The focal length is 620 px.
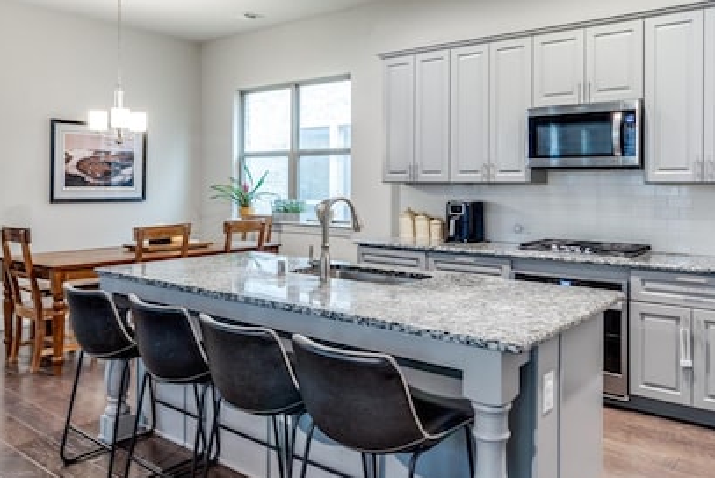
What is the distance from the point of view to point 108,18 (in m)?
6.06

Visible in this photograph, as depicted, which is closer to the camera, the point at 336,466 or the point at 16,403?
the point at 336,466

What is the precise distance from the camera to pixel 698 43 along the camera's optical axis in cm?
346

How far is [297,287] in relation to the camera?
8.56ft

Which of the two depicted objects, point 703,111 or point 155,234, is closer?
point 703,111

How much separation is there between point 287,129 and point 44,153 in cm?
229

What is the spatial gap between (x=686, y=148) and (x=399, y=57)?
7.44 feet

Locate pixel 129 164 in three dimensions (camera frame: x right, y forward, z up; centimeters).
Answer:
(-238, 653, 79)

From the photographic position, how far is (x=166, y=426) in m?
3.35

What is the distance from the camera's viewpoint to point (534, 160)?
13.6 feet

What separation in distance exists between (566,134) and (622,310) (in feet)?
3.96

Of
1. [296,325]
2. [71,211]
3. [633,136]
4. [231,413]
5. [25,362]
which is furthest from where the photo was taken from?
[71,211]

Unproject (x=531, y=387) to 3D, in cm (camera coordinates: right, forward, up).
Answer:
(56, 199, -47)

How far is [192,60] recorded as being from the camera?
7.04 m

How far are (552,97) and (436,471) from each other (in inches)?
109

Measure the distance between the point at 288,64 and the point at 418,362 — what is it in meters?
4.65

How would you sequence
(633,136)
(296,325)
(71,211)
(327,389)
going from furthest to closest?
(71,211) > (633,136) > (296,325) > (327,389)

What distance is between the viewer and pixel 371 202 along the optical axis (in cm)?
553

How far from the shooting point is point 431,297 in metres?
2.35

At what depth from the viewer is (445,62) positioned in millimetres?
4587

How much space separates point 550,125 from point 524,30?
0.75 m

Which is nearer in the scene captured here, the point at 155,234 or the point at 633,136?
the point at 633,136

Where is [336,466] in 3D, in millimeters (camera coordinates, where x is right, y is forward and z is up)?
(-80, 2534, -905)
